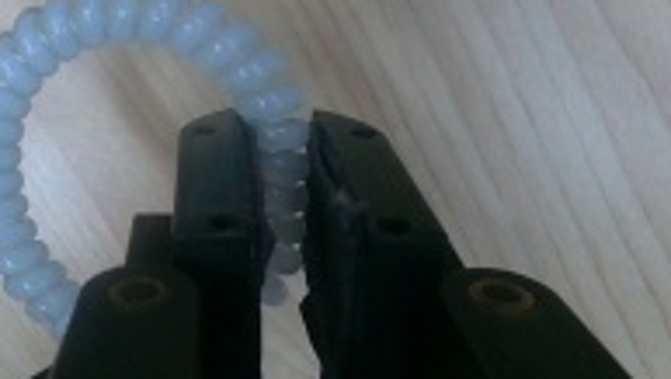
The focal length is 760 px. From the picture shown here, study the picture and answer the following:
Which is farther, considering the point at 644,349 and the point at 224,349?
the point at 644,349

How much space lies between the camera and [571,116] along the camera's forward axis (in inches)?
7.57

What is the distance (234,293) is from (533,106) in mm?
128

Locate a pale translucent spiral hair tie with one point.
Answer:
[39,99]

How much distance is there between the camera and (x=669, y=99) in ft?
0.644

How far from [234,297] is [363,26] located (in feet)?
0.359

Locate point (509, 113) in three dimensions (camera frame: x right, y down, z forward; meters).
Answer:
(0.040, -0.019, 0.189)

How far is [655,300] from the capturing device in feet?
0.690

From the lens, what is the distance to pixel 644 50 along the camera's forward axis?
0.629 ft

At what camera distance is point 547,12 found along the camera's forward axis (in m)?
0.184

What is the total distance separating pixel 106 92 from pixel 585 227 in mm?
122

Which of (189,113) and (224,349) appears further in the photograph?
(189,113)

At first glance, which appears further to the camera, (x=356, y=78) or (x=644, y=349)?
(x=644, y=349)

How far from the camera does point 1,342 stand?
0.175 m

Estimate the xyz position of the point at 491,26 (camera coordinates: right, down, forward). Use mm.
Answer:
(35, -38, 182)

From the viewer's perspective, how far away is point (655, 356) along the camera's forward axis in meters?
0.215

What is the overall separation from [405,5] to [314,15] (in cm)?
2.1

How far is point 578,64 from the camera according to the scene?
0.189 metres
